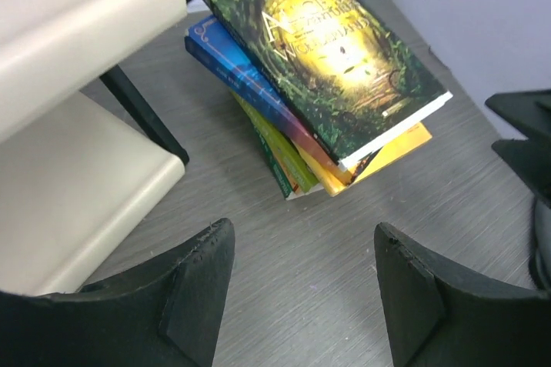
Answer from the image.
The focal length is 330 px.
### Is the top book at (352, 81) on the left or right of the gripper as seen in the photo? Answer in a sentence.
Measured against the claw, the top book at (352, 81) lies right.

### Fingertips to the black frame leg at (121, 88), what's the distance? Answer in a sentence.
The gap between the jaw tips and the black frame leg at (121, 88) is about 0.245 m.

